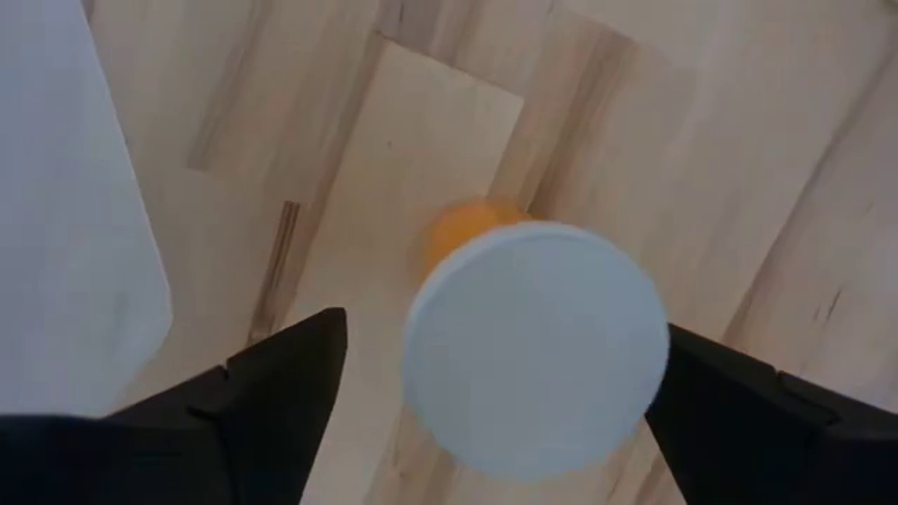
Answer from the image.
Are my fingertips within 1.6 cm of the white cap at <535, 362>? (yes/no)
No
